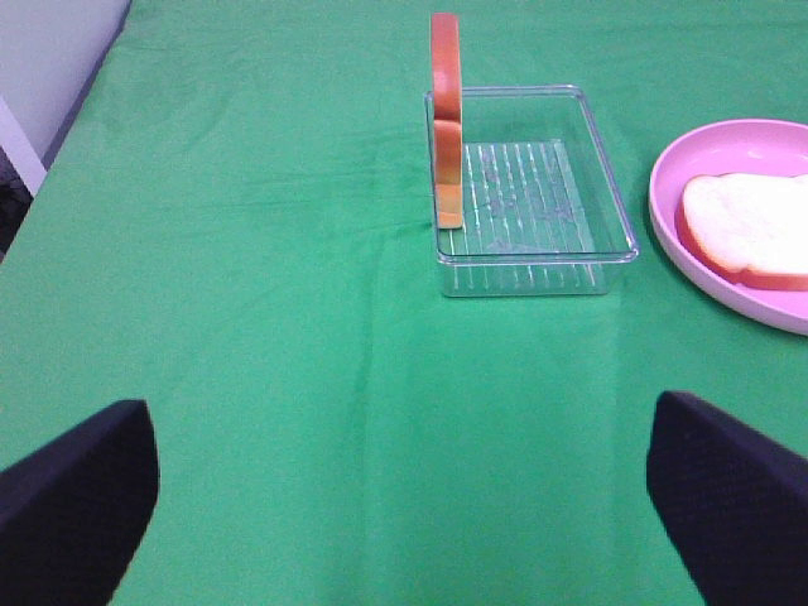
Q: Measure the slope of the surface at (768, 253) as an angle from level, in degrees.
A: ~4 deg
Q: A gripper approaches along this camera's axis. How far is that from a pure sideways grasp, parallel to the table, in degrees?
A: ~53 deg
